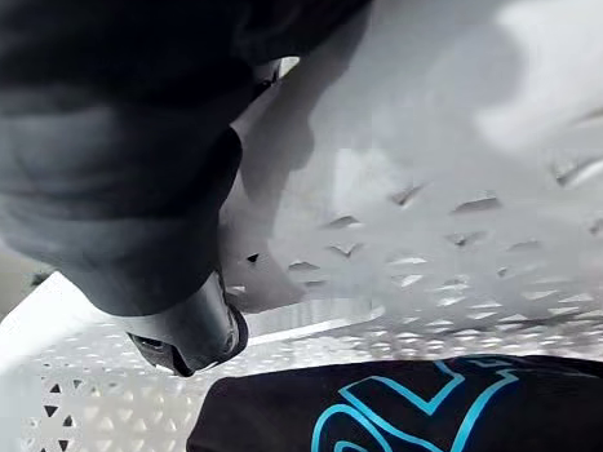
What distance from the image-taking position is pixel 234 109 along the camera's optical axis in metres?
0.05

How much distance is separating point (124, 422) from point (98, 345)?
8.5cm

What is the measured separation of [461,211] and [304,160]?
0.03m

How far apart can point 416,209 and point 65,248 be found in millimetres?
55

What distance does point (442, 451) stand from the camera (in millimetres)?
118

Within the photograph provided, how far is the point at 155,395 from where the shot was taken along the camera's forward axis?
209 millimetres

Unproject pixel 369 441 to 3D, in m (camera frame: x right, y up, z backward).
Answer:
(0.024, -0.076, -0.133)

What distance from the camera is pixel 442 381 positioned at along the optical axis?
0.442 ft

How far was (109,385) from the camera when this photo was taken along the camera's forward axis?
0.19 metres

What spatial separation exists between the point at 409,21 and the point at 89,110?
0.04 m

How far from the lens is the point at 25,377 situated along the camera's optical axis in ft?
0.54

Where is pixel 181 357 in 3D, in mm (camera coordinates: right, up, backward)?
(-24, -26, -75)

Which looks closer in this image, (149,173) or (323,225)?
(149,173)

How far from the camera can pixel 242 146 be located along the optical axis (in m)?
0.07

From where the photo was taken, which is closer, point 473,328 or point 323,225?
point 323,225

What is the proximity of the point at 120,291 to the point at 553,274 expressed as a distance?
3.58 inches

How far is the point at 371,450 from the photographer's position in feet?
0.43

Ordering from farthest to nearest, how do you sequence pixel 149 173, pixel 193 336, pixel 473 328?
pixel 473 328, pixel 193 336, pixel 149 173

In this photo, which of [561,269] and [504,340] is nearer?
[561,269]

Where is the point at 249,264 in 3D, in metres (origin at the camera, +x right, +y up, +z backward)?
(-0.012, -0.008, -0.085)

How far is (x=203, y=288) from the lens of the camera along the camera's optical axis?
0.07 m

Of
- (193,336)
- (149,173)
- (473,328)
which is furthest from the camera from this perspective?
(473,328)

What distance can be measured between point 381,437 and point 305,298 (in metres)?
0.07
